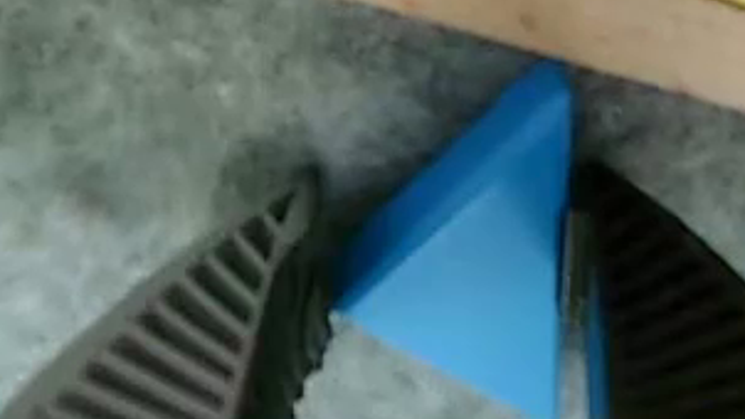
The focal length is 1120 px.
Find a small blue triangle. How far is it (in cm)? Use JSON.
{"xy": [452, 267], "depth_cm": 11.4}
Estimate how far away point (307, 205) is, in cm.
11.3
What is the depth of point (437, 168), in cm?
11.4
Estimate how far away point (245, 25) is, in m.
0.10
